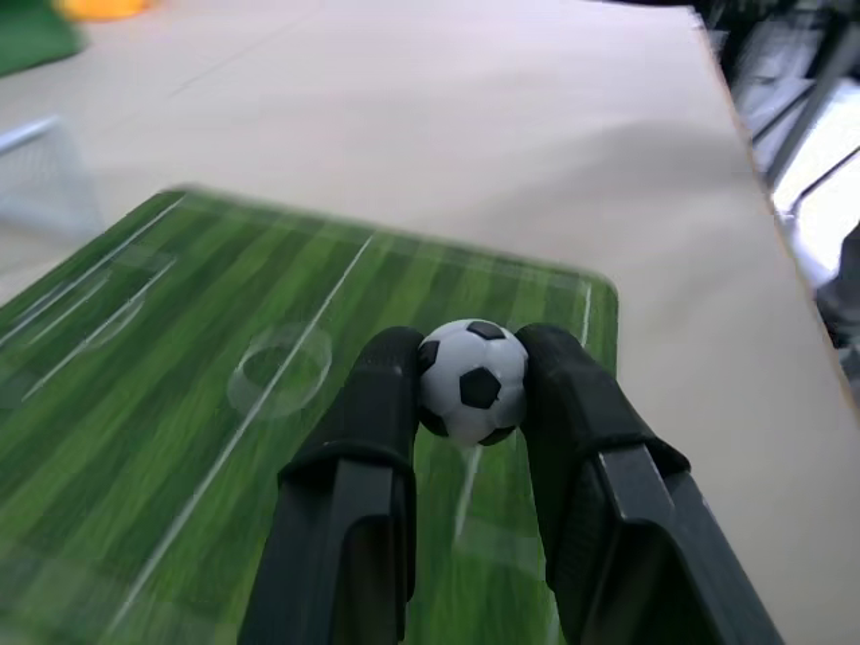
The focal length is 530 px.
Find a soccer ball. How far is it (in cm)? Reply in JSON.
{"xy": [473, 359], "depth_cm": 8.6}
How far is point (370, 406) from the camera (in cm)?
7.0
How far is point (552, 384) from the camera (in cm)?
7.6
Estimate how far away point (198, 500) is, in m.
0.162
